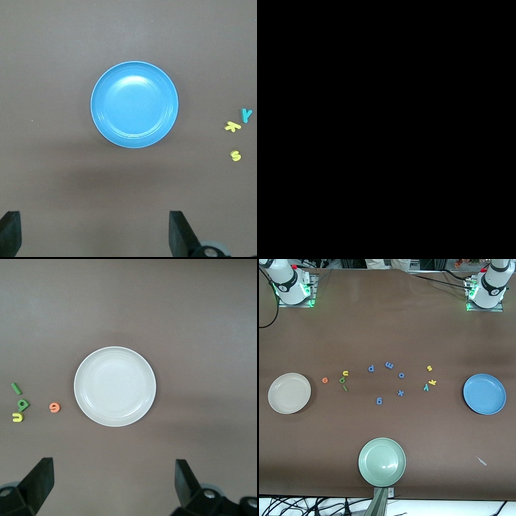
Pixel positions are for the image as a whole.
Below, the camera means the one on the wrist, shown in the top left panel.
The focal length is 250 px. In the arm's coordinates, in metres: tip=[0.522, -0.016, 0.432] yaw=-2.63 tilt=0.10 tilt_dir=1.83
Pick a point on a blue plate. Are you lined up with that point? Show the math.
Blue plate: pixel (135, 104)
Spot straight below the gripper: (111, 113)
Offset right in the picture: about 0.055 m
Offset up in the picture: about 0.020 m
Picture right, in the arm's axes = (cos(yaw), sin(yaw)) = (cos(-2.63), sin(-2.63)) = (-0.872, -0.490)
Picture up, in the arm's axes = (-sin(yaw), cos(yaw)) = (0.490, -0.872)
Move = offset right * picture right + offset up * picture up = 0.055 * (-0.872, -0.490) + 0.020 * (0.490, -0.872) = (-0.038, -0.044) m
Goal = tip + move = (0.522, -0.016) + (-0.038, -0.044) = (0.484, -0.060) m
Length of the move = sqrt((-0.038)^2 + (-0.044)^2) = 0.058 m
Lined up (within 0.02 m)? 0.058 >= 0.02, so no
